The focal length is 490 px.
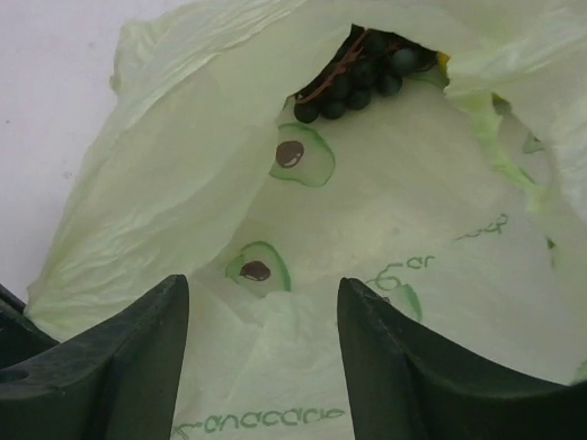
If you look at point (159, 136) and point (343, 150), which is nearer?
point (159, 136)

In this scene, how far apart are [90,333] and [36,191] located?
1.101ft

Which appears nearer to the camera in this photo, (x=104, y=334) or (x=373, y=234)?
(x=104, y=334)

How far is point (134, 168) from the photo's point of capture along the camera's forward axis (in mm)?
203

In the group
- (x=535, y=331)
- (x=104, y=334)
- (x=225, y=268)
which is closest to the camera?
(x=104, y=334)

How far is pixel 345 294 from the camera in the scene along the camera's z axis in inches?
5.23

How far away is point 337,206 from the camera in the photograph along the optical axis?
0.333 m

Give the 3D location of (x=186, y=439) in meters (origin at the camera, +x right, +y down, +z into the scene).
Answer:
(-0.050, 0.102, 0.223)

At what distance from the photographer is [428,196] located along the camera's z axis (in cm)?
32.6

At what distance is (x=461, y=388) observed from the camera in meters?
0.065

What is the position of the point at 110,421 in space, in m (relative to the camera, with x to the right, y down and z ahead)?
(-0.028, 0.031, 0.072)

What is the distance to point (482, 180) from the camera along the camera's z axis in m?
0.322

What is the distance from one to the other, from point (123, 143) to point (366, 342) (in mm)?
136

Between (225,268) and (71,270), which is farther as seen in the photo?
(225,268)

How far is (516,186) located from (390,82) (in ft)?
0.351

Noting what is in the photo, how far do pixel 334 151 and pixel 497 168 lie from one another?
4.20 inches

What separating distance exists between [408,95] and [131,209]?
22.1 centimetres

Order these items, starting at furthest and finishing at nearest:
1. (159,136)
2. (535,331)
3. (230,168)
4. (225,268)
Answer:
1. (225,268)
2. (535,331)
3. (230,168)
4. (159,136)

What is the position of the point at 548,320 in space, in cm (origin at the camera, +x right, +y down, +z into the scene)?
(14.9, 5.9, 29.1)

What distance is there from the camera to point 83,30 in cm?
42.4

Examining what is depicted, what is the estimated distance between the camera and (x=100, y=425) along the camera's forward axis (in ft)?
0.223

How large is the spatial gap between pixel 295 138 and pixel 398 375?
286mm

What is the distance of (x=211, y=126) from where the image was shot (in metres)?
0.213
